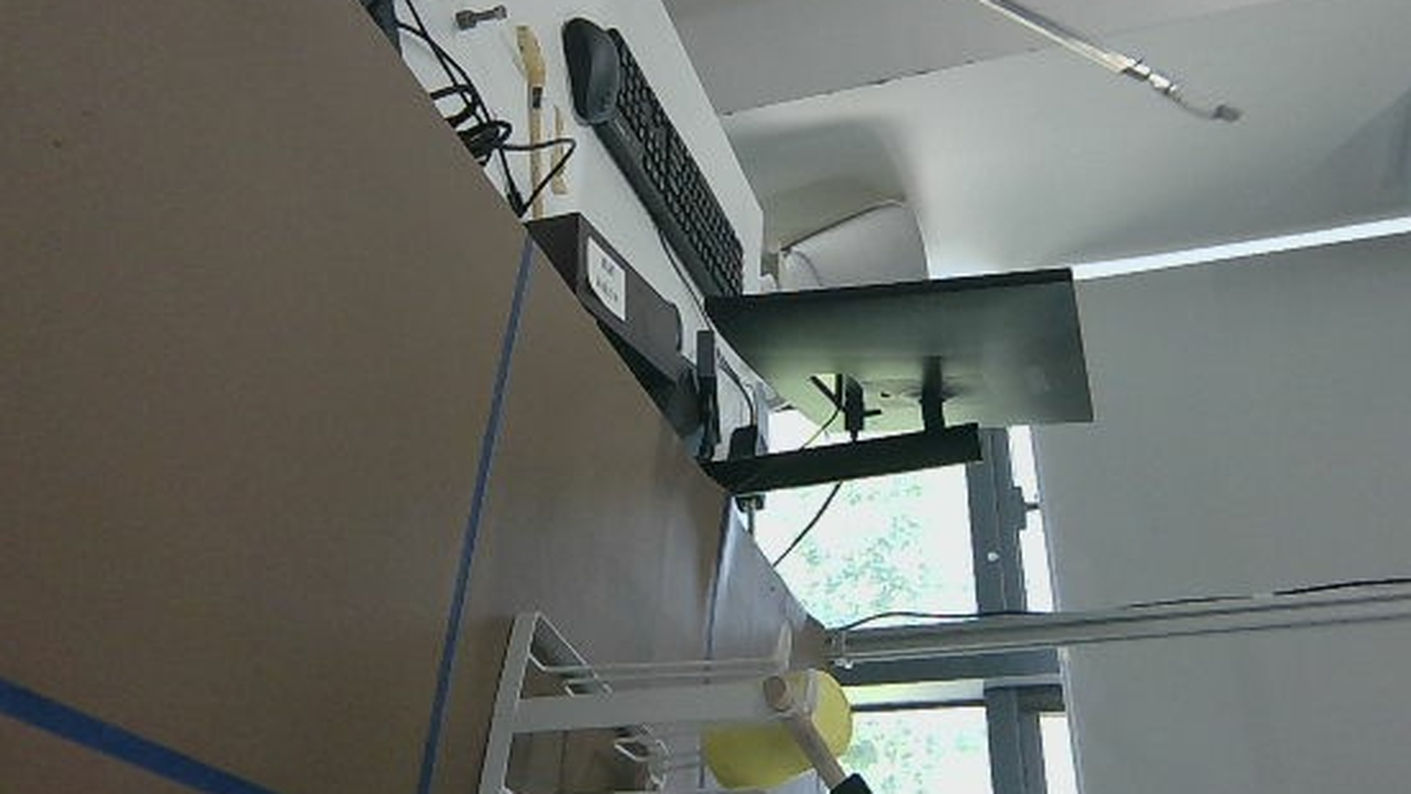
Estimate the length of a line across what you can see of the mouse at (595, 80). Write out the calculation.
Physical span ≈ 10.1 cm
Opposite edges: (586, 19), (602, 120)
Span in the image = √((602 - 586)² + (120 - 19)²) = 102 px
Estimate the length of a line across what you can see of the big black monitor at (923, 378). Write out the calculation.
Physical span ≈ 31.3 cm
Opposite edges: (775, 391), (1084, 365)
Span in the image = √((1084 - 775)² + (391 - 365)²) = 310 px
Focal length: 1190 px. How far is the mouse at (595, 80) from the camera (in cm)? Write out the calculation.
Depth = focal length × physical span / span in the image = 1190 × 10.1 / 102 = 117.8 cm
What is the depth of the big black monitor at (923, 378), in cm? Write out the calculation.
Depth = focal length × physical span / span in the image = 1190 × 31.3 / 310 = 120.2 cm
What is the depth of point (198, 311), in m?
0.50
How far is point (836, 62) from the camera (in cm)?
243.5
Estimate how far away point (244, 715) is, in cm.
49.1
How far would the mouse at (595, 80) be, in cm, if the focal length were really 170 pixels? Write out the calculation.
Depth = focal length × physical span / span in the image = 170 × 10.1 / 102 = 16.8 cm
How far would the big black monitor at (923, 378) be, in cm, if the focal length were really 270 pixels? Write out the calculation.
Depth = focal length × physical span / span in the image = 270 × 31.3 / 310 = 27.3 cm
